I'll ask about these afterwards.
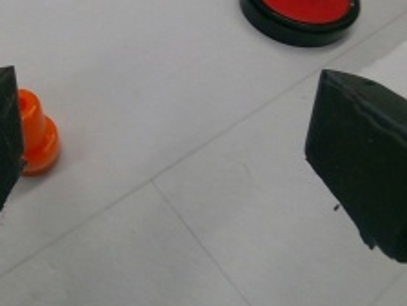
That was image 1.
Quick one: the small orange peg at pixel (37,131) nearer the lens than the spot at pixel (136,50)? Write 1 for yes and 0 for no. 1
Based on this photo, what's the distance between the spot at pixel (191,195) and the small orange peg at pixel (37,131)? 7.1cm
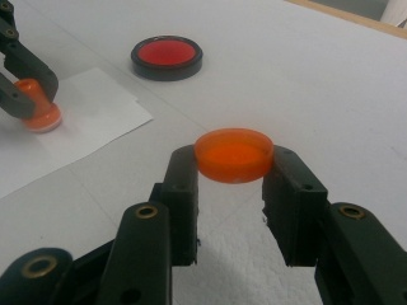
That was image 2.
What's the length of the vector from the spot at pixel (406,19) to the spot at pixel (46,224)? 245.0cm
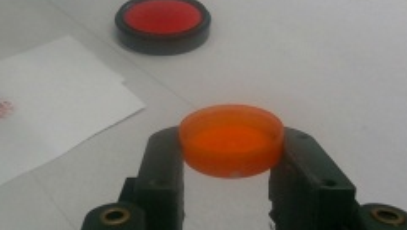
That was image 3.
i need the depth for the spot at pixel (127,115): 20.5cm
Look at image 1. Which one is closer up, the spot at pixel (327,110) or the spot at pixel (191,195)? the spot at pixel (327,110)
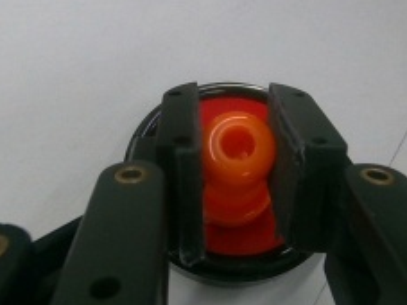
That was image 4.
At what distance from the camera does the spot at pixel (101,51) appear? 16.0cm
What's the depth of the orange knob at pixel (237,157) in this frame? 10.1cm
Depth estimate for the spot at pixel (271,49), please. 16.3cm
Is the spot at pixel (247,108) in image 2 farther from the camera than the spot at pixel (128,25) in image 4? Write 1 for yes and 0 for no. 1
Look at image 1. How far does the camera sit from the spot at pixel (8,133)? 9.0cm
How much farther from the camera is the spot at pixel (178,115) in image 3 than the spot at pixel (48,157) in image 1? 4.7cm
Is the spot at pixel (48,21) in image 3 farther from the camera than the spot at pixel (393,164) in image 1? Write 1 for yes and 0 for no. 1
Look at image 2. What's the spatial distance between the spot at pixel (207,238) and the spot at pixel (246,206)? 3.0cm
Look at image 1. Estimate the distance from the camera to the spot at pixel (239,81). 21.2cm
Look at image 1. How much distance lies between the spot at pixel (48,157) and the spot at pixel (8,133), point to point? 7.2cm
